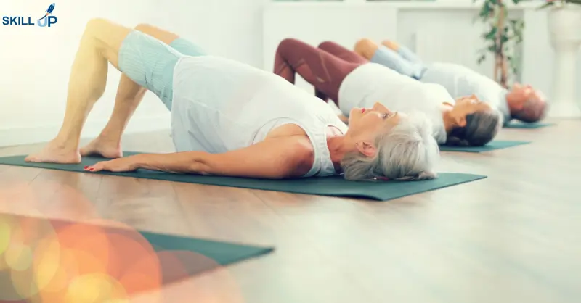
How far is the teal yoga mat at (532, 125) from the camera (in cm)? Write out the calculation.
Endpoints: (507, 123), (552, 124)
Physical size: about 35.3 cm
Size in pixels = sqrt((552 - 507)^2 + (124 - 123)^2) = 45 px
Focal length: about 730 px
Distance = focal length * physical size / size in pixels = 730 * 35.3 / 45 = 572.6 cm
